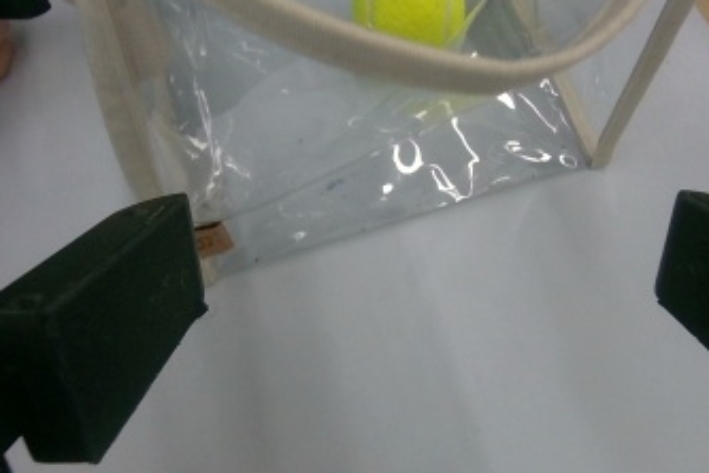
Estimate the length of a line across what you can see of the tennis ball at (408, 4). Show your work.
True span ≈ 6.4 cm
Edge pixels: (354, 4), (465, 4)
Span in pixels = 465 - 354 = 111 px
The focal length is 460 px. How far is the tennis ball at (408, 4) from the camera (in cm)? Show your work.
Distance = focal length * true span / span in pixels = 460 * 6.4 / 111 = 26.5 cm
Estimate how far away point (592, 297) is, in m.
0.258
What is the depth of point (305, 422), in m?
0.241
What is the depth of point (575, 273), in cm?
26.2
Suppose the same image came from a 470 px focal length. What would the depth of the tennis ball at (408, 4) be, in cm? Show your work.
Distance = focal length * true span / span in pixels = 470 * 6.4 / 111 = 27.1 cm
